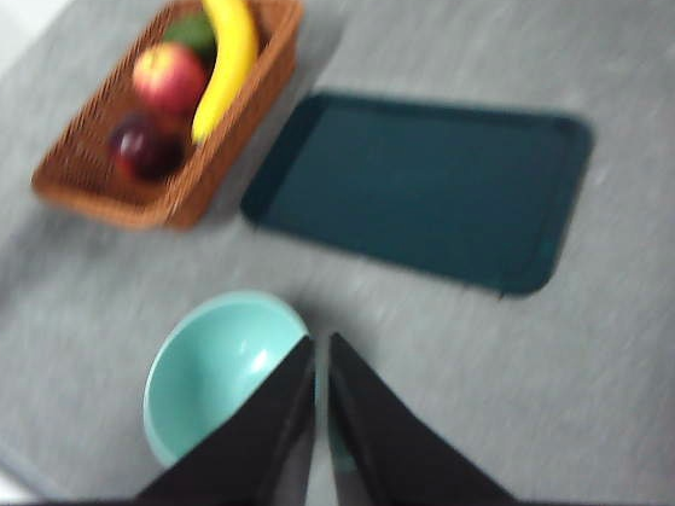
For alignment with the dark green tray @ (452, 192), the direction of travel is right.
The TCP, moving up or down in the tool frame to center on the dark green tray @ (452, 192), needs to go 61 mm down.
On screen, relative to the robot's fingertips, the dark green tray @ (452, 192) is higher.
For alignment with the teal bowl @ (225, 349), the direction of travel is left.
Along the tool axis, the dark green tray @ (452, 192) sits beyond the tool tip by 303 mm.
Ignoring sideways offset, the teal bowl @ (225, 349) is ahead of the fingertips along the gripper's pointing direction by 242 mm.
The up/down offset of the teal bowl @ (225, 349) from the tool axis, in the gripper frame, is 165 mm down.
